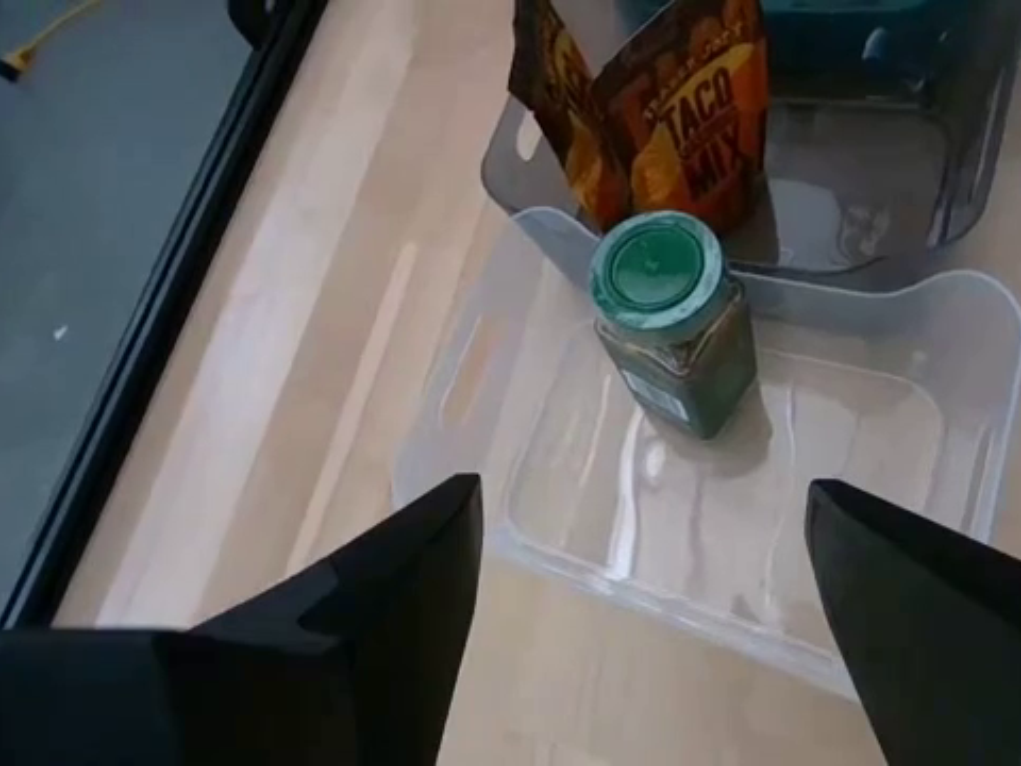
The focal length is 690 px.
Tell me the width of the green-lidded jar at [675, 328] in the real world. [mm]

Roughly 51mm.

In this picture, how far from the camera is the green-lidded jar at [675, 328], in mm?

Roughly 220mm.

